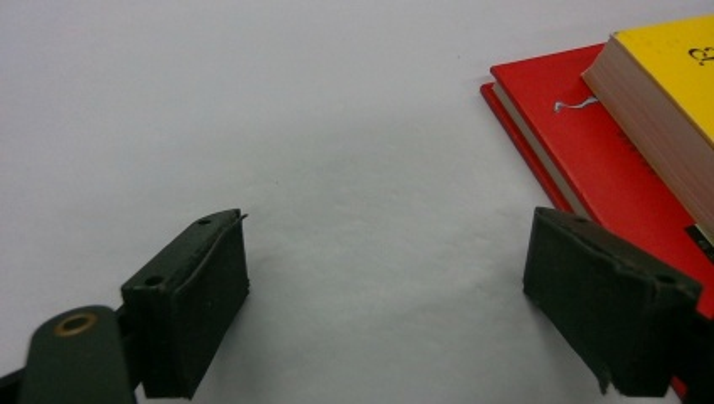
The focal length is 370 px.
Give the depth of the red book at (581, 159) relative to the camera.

10.7 cm

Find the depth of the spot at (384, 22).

15.9 cm

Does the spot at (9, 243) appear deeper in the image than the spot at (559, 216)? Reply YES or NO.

YES

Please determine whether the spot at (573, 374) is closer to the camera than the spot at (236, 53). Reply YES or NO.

YES

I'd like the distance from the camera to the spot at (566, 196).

10.8 cm

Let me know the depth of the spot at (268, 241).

10.8 cm

